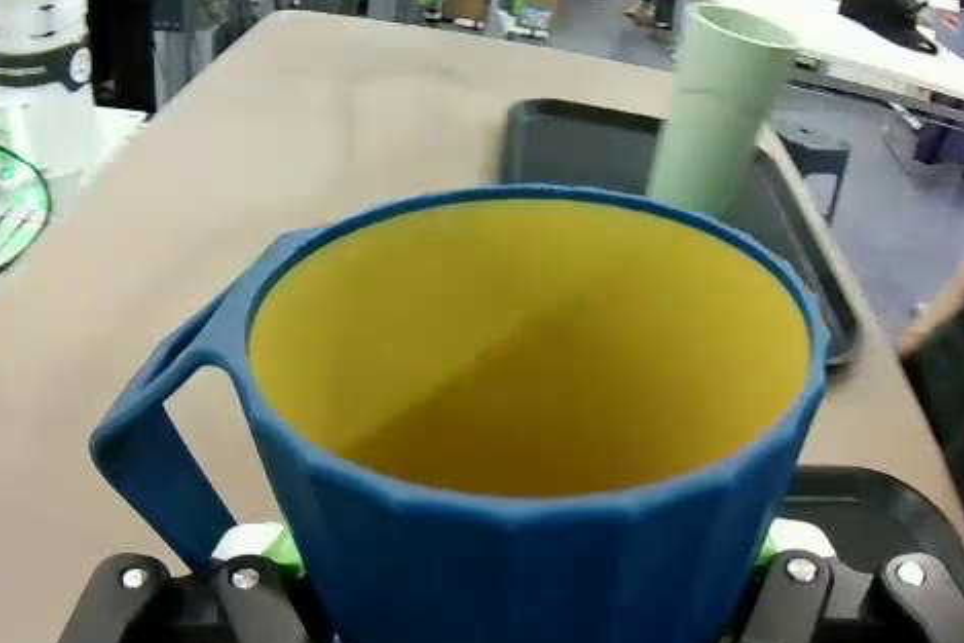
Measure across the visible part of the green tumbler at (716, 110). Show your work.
Actual span: about 7.1 cm
Edge pixels: (672, 101), (765, 121)
Span in pixels = sqrt((765 - 672)^2 + (121 - 101)^2) = 95 px
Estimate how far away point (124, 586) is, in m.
0.083
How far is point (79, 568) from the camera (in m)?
0.253
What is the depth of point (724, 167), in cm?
55.1
